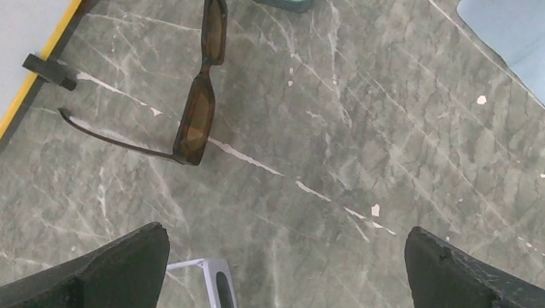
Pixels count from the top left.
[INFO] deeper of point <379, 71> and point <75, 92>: point <75, 92>
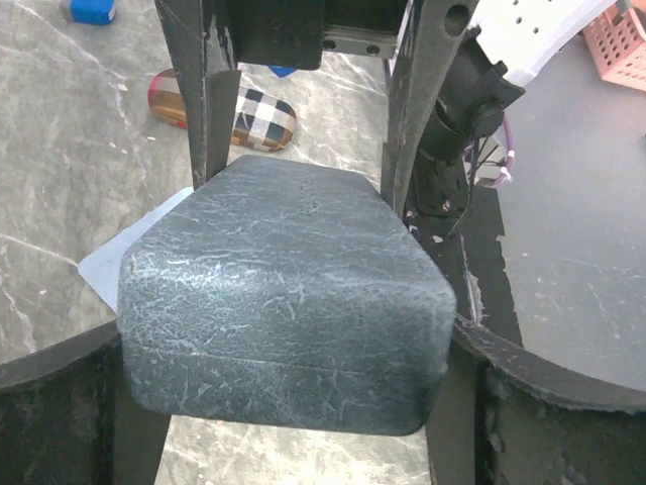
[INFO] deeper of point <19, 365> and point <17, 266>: point <17, 266>
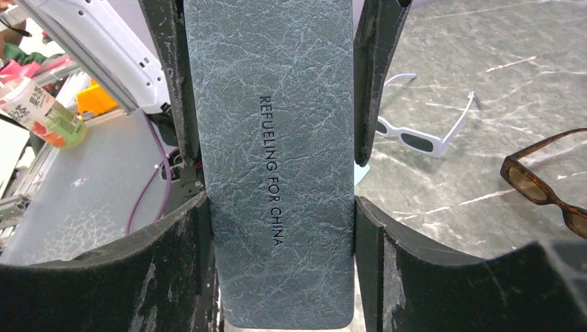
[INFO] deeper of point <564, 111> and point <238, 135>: point <564, 111>
